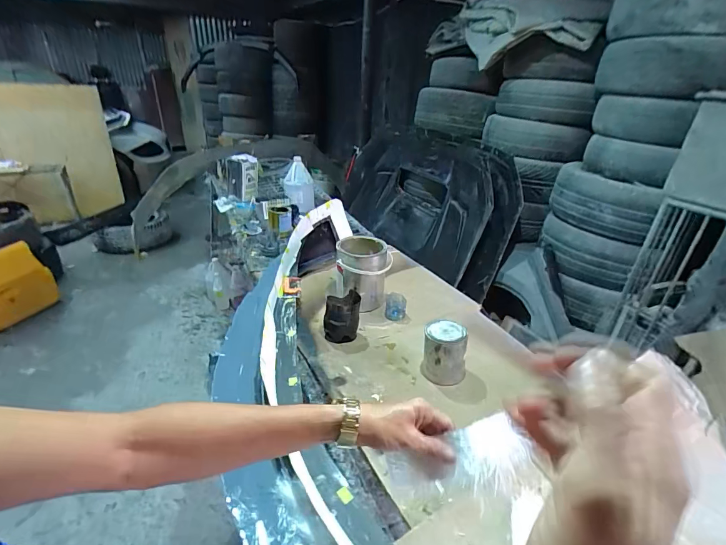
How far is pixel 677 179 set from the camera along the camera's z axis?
4.806 feet

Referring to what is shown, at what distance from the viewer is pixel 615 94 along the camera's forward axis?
172.2cm

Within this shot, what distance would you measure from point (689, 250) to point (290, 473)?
5.666ft

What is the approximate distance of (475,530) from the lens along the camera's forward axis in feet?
1.958

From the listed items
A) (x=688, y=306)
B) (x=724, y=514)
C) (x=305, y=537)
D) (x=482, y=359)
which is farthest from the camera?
(x=688, y=306)

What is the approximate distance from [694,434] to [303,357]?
0.872 m

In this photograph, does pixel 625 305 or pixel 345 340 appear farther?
pixel 625 305

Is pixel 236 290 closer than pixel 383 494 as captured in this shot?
No

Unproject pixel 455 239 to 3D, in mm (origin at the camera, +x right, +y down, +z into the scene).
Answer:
(548, -194, 2203)

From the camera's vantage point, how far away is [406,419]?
42.2 centimetres

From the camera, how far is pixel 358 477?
69.6 cm

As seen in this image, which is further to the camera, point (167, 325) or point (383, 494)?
point (167, 325)

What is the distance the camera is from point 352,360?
3.298ft

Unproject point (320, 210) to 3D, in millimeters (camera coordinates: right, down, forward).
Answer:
(-158, -230, 1378)

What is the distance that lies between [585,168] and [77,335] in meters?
2.922

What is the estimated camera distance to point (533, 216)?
224.1cm

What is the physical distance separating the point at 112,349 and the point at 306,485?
205.8 cm

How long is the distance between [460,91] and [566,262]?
1.331m

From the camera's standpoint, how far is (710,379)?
128.9 centimetres

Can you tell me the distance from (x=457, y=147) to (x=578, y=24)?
0.861 metres

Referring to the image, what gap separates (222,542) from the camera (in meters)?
1.258

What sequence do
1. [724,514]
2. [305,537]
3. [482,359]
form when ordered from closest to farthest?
[305,537]
[724,514]
[482,359]

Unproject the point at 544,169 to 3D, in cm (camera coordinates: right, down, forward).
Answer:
(102.0, -58.1, 209.7)
